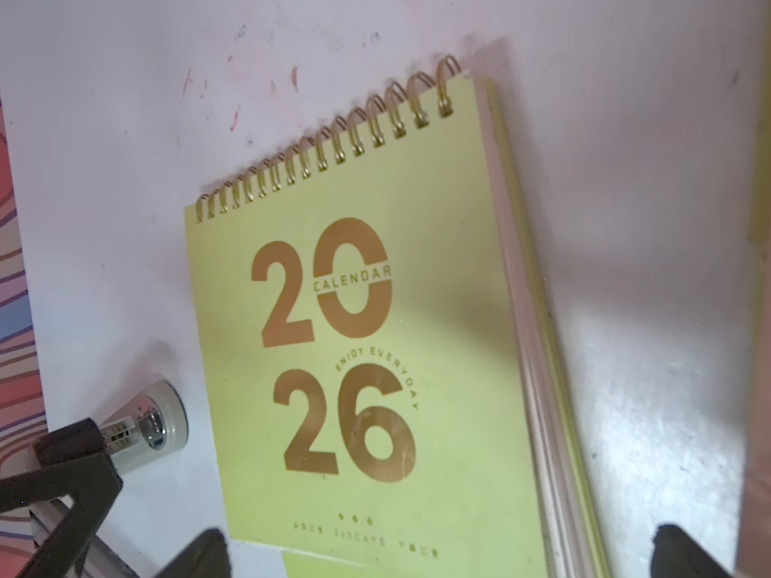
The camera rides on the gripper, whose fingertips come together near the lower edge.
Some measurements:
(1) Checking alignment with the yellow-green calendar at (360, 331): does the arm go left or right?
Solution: left
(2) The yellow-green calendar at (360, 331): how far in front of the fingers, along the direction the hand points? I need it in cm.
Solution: 7.2
